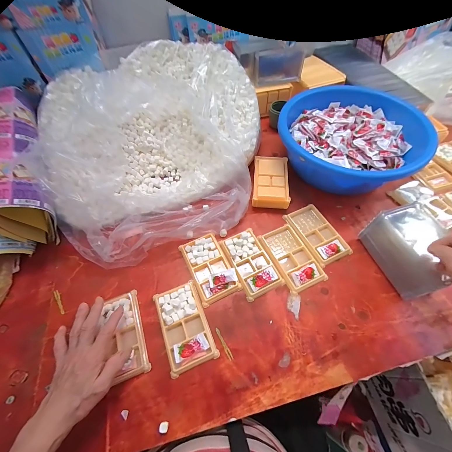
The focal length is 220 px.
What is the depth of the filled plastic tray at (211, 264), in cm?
43.3
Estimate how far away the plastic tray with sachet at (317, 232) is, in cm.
47.4
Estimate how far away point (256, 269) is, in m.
0.43
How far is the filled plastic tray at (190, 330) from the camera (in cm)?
38.2
